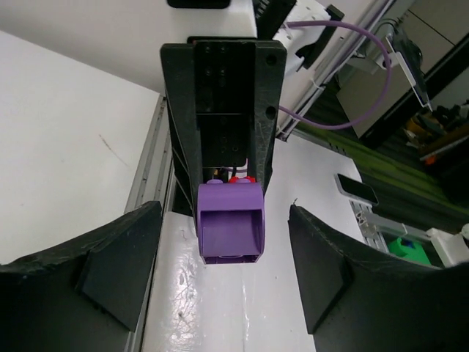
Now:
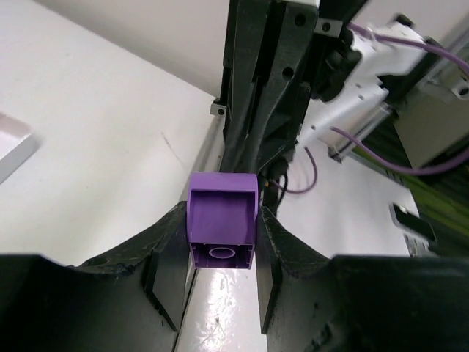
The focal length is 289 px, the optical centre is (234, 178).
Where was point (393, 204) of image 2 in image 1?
[338, 174]
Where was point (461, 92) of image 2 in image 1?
[383, 63]
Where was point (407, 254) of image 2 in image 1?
[354, 219]
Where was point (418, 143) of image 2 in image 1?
[360, 111]
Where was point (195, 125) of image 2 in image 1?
[134, 122]
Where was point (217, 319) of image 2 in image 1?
[180, 313]
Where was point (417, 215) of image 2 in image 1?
[360, 181]
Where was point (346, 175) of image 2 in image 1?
[293, 153]
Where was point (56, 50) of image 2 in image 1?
out of view
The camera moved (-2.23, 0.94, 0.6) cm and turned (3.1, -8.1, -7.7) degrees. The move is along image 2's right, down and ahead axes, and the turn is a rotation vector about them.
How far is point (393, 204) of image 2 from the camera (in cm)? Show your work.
Same point in image 1: (338, 174)
Lens distortion: small
Corrected for the turn = (338, 174) rotated by (-3.1, 8.1, 7.7) degrees = (386, 208)
Disparity in x = 386 - 393 = -7 px, too small to triangulate
Estimated depth ≈ 80.3 cm
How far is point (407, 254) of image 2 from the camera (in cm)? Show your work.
Same point in image 1: (354, 219)
Lens distortion: small
Corrected for the turn = (354, 219) rotated by (-3.1, 8.1, 7.7) degrees = (398, 259)
Disparity in x = 398 - 407 = -9 px, too small to triangulate
Estimated depth ≈ 70.5 cm
